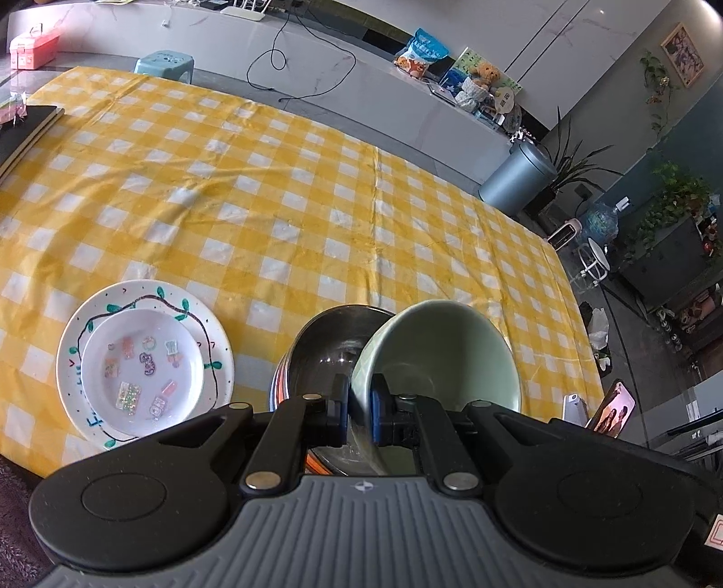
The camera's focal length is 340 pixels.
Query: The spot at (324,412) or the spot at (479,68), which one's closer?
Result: It looks like the spot at (324,412) is nearer.
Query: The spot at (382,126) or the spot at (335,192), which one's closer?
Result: It looks like the spot at (335,192) is nearer.
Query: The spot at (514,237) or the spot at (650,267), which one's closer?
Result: It looks like the spot at (514,237) is nearer.
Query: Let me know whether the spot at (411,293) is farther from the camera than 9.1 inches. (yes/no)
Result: Yes.
